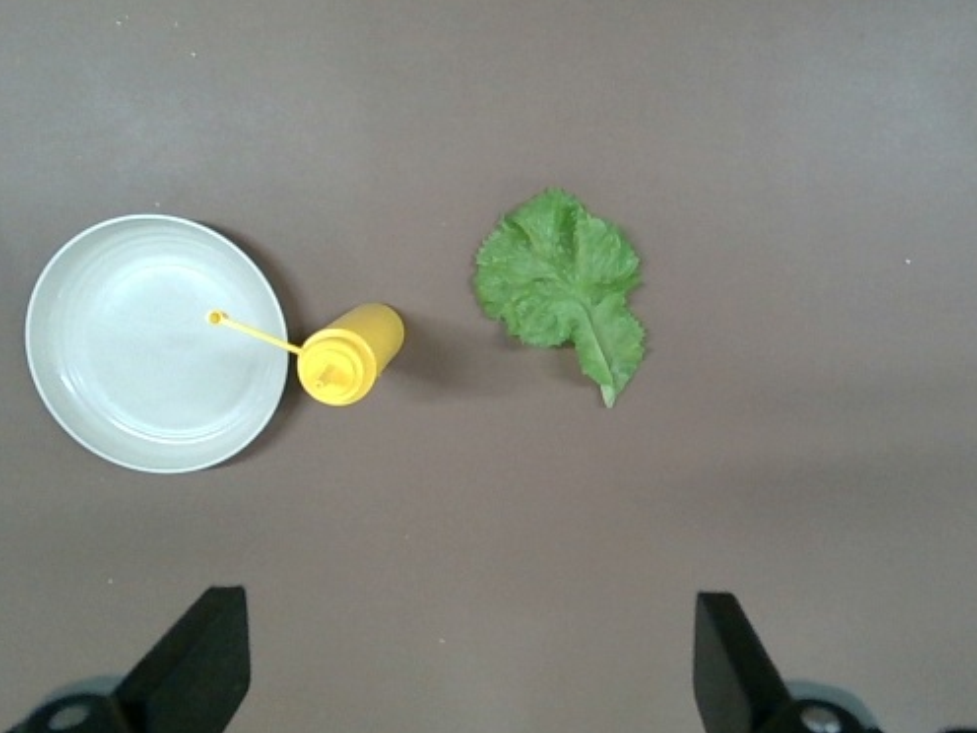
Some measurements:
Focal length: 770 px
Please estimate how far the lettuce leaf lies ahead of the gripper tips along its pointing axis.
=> 41.8 centimeters
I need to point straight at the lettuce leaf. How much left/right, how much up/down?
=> 4.1 centimeters to the right, 4.6 centimeters up
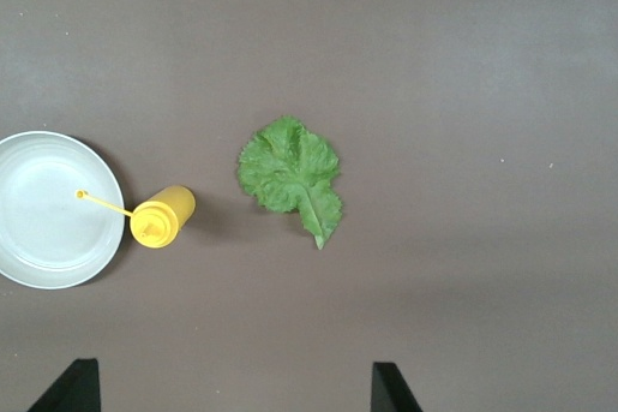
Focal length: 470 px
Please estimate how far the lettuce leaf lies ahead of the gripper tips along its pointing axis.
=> 41.8 centimeters
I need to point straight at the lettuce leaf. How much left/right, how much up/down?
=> 4.0 centimeters to the right, 5.2 centimeters up
